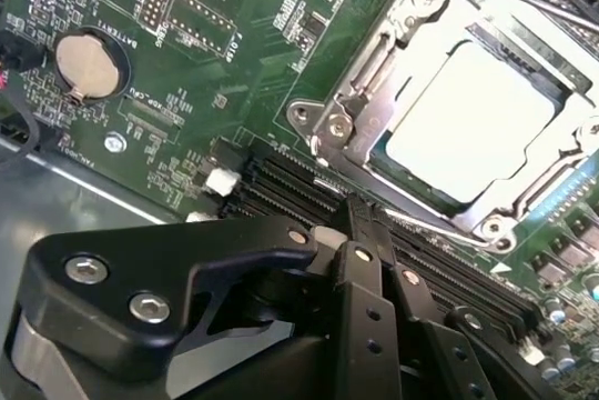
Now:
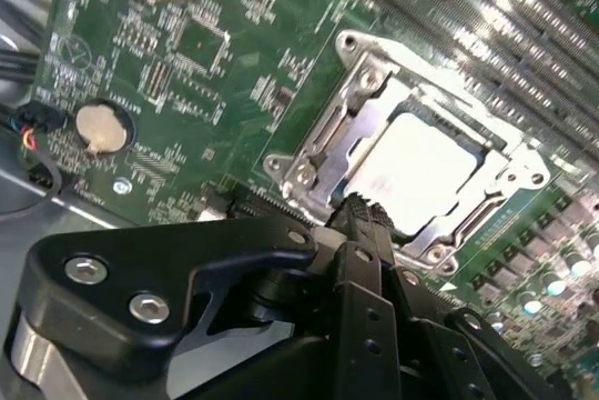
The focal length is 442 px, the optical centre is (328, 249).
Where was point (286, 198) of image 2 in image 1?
[315, 156]
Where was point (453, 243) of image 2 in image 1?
[513, 214]
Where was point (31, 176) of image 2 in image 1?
[3, 127]
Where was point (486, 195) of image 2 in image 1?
[560, 152]
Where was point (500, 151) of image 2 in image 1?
[584, 95]
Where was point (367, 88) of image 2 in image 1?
[423, 9]
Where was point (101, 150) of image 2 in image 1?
[88, 94]
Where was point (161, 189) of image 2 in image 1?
[162, 146]
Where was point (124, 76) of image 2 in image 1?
out of view
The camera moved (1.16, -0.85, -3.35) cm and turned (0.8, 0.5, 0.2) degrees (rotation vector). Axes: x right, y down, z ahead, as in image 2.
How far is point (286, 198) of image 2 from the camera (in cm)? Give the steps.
Match in image 1: (315, 156)
Lens distortion: small
Corrected for the turn = (315, 156) rotated by (-0.8, -0.5, -0.2) degrees = (311, 162)
Disparity in y = 162 - 198 = -36 px
Pixels from centre = 162 - 249 = -87 px
Depth = (focal length * move down - pixels from centre * move ahead) / disparity = (442 * (-0.85) - (-87) * (-3.35)) / (-36) = (-375.7 - 291.45) / (-36) = -667.15 / (-36) = 18.5 cm
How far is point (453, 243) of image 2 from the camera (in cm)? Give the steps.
Match in image 1: (513, 214)
Lens distortion: small
Corrected for the turn = (513, 214) rotated by (-0.8, -0.5, -0.2) degrees = (508, 220)
Disparity in x = 508 - 453 = 55 px
Pixels from centre = 508 - 328 = 180 px
Depth = (focal length * move right - pixels from centre * move ahead) / disparity = (442 * 1.16 - 180 * (-3.35)) / 55 = (512.72 - (-603)) / 55 = 1115.72 / 55 = 20.3 cm
